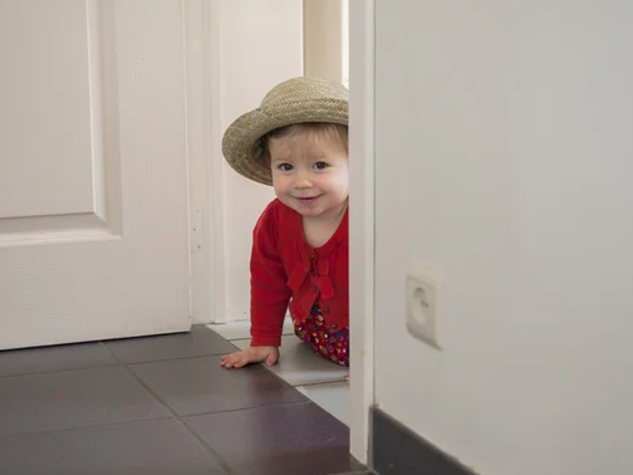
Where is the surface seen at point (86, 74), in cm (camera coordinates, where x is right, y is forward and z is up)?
(-43, 186, 30)

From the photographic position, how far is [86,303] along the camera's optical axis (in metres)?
1.91

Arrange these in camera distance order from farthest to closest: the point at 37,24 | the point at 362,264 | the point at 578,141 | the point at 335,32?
the point at 335,32, the point at 37,24, the point at 362,264, the point at 578,141

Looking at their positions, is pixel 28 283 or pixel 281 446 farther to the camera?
pixel 28 283

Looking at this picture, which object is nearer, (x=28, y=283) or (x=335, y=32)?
(x=28, y=283)

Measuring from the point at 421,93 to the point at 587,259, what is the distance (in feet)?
1.12

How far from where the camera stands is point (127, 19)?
6.16 feet

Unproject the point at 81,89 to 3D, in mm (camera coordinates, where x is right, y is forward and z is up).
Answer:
(-440, 1864, 276)

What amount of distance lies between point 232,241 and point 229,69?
355 mm

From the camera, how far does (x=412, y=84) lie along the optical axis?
1.12 metres

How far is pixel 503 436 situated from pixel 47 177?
1147mm

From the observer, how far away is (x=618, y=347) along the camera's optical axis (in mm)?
801

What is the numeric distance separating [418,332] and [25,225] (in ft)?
3.22

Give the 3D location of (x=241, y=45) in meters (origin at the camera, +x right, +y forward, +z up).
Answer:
(-0.15, 2.04, 0.39)

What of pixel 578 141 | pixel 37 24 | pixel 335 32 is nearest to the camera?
pixel 578 141

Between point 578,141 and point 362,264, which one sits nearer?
point 578,141

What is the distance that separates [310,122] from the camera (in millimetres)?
1690

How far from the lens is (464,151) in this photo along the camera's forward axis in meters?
1.02

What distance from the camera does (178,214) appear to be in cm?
196

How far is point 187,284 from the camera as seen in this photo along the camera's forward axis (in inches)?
78.2

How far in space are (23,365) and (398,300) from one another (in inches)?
34.1

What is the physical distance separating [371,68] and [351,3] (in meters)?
0.09

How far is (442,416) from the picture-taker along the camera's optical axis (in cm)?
111
